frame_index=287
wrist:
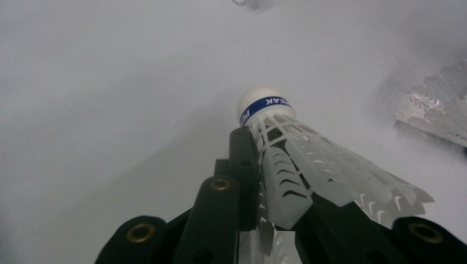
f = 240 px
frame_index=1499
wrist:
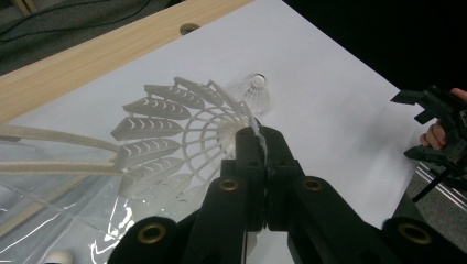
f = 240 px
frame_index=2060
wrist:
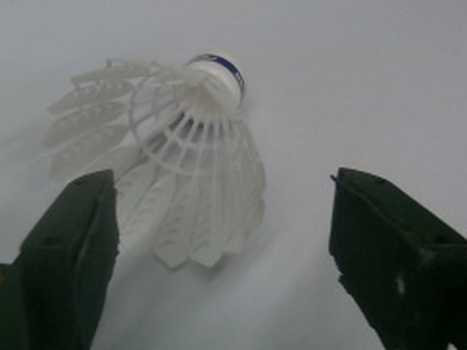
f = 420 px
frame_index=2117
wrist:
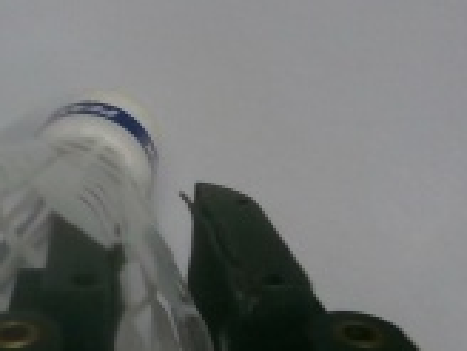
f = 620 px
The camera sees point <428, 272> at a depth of 167 mm.
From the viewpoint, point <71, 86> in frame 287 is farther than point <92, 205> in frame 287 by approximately 29 mm.
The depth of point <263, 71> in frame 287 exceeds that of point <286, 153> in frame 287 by 96 mm.
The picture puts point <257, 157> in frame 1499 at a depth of 89 mm.
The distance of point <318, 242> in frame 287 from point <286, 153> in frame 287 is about 34 mm.
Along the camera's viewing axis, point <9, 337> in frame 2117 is 65 mm out.
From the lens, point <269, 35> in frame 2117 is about 204 mm away.
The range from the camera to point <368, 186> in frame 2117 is 178 mm.
